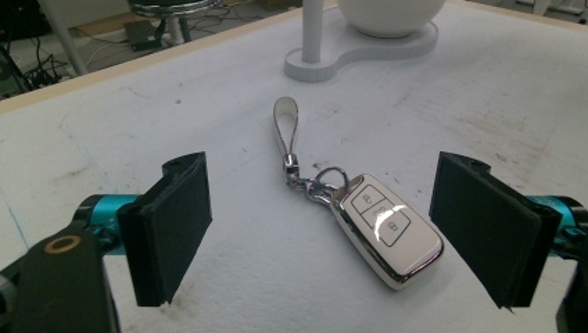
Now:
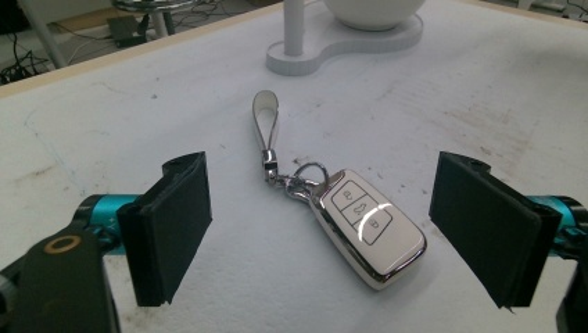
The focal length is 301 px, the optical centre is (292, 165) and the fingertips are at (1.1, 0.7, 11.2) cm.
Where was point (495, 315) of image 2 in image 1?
[509, 317]
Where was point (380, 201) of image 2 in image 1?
[396, 204]
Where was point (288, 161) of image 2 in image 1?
[308, 165]
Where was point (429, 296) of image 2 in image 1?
[446, 296]
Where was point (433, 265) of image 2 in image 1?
[450, 267]
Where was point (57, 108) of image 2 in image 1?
[88, 112]
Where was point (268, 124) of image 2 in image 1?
[288, 129]
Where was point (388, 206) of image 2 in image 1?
[404, 208]
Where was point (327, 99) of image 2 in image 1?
[345, 105]
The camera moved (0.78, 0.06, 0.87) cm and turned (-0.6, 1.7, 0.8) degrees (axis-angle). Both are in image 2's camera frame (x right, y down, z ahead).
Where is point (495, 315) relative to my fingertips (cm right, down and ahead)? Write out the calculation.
Same point in image 1: (509, 317)
Lens distortion: small
With the camera's turn undone = (509, 317) rotated by (0.6, -1.7, -0.8) degrees = (497, 307)
Shift in y = 307 − 315 = -8 px, too small to triangulate
Depth by eye ≈ 13.8 cm
Right of the camera ≈ 9.4 cm
Down from the camera ≈ 7.0 cm
From the fingertips = (right, down, depth) − fingertips = (9.4, 7.0, 13.8) − (1.1, 0.7, 11.2) = (8.3, 6.3, 2.6) cm
Would the fingertips close on that exact spot? no
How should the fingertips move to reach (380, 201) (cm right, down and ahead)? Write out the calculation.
Same point in image 1: (396, 204)
Lens distortion: small
With the camera's turn undone = (396, 204) rotated by (0.6, -1.7, -0.8) degrees = (386, 199)
Shift in x = 386 − 380 = 6 px, too small to triangulate
Depth by eye ≈ 16.6 cm
Right of the camera = (x − centre x) × depth / focal length = (380 − 292) × 16.6 / 301 = 4.9 cm
Down from the camera = (y − centre y) × depth / focal length = (201 − 165) × 16.6 / 301 = 2.0 cm
From the fingertips = (right, down, depth) − fingertips = (4.9, 2.0, 16.6) − (1.1, 0.7, 11.2) = (3.8, 1.3, 5.4) cm
Would the fingertips close on that exact spot? no
